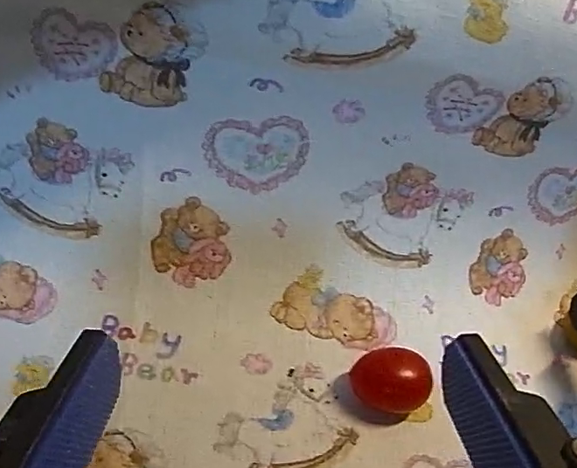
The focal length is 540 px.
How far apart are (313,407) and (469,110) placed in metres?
0.117

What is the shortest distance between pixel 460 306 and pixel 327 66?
11.9 cm

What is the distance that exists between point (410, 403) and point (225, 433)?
6.2cm

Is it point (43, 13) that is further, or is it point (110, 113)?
point (110, 113)

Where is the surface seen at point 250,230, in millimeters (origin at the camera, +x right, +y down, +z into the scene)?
(-14, -1, 205)

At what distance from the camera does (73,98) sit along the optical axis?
0.543ft

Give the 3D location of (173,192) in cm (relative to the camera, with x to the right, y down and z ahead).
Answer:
(-4.2, -1.5, 19.3)

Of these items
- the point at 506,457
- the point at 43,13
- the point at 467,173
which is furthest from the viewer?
the point at 467,173

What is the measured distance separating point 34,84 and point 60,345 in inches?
3.63

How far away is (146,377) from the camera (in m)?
0.177

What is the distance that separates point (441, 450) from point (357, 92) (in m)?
0.127

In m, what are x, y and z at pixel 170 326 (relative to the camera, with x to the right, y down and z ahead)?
(-0.044, 0.034, 0.193)

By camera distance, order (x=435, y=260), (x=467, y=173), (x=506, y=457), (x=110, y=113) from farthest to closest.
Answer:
(x=435, y=260) > (x=467, y=173) > (x=110, y=113) > (x=506, y=457)

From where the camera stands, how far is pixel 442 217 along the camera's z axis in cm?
21.3

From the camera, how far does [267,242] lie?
0.681ft

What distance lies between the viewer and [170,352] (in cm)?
18.7

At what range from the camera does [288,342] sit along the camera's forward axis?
198 mm

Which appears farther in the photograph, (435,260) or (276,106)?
(435,260)

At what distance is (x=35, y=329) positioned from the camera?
180 millimetres

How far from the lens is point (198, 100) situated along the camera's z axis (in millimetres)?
171

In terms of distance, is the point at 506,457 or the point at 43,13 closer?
the point at 506,457

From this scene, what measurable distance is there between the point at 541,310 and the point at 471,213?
0.205 feet

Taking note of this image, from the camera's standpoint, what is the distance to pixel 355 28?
153 millimetres
